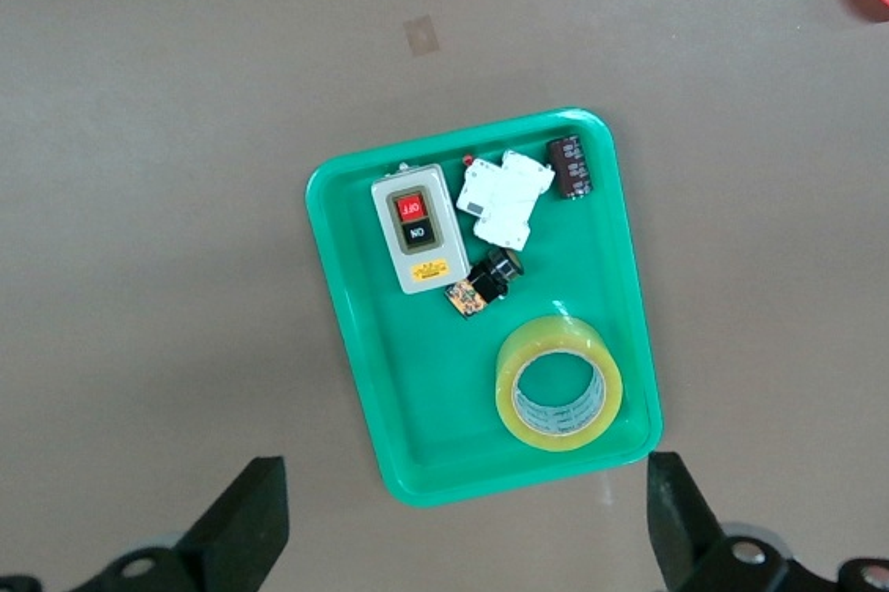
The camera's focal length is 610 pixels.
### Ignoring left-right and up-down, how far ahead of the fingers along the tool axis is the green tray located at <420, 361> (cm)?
39.8 cm or so.

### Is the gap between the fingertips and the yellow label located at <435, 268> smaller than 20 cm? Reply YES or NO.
NO.

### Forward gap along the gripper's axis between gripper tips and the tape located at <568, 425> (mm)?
Estimated 375 mm.

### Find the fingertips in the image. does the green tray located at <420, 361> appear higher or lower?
In the image, the green tray located at <420, 361> appears higher than the fingertips.

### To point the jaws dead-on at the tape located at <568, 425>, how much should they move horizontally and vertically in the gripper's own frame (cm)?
Go 6.4 cm to the right and 14.3 cm down.

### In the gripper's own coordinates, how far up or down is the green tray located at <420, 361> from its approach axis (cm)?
It's 9.1 cm down in the gripper's frame.

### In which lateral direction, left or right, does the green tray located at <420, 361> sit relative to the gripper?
From what I can see, left.

